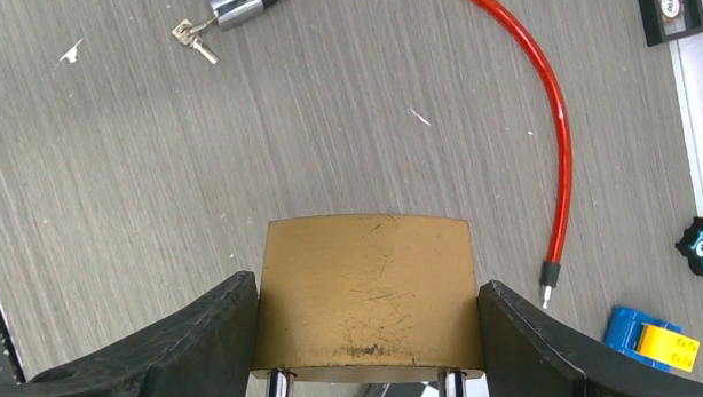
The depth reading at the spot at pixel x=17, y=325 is 0.385 m.
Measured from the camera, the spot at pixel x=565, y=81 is 0.521 m away.
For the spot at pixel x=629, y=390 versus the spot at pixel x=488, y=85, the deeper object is the spot at pixel x=488, y=85.
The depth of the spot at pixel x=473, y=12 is 0.492 m.
